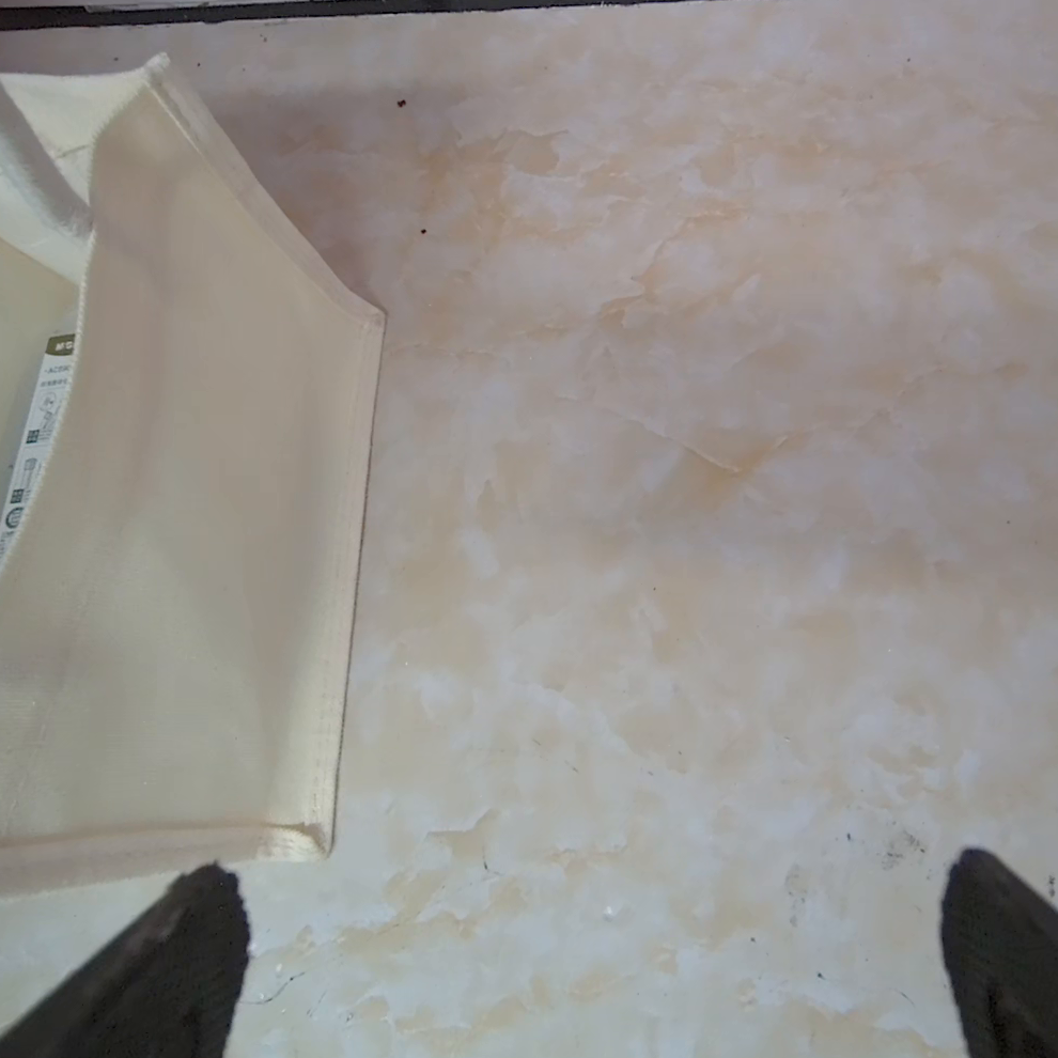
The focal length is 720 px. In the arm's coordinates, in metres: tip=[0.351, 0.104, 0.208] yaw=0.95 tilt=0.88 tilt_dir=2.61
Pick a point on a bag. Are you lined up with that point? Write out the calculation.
Bag: pixel (169, 545)
Spot straight below the gripper: (657, 861)
Error right in the picture ≈ -0.148 m
Error up in the picture ≈ 0.087 m
Picture right, in the arm's axes = (cos(yaw), sin(yaw)) = (cos(0.95), sin(0.95)) = (0.582, 0.813)
Picture up, in the arm's axes = (-sin(yaw), cos(yaw)) = (-0.813, 0.582)
Move = error right × picture right + error up × picture up = -0.148 × (0.582, 0.813) + 0.087 × (-0.813, 0.582) = (-0.157, -0.070) m
New position = tip + move = (0.351, 0.104) + (-0.157, -0.070) = (0.194, 0.034) m
Length of the move = √((-0.157)² + (-0.070)²) = 0.172 m
Lined up (within 0.02 m)? 0.172 ≥ 0.02, so no
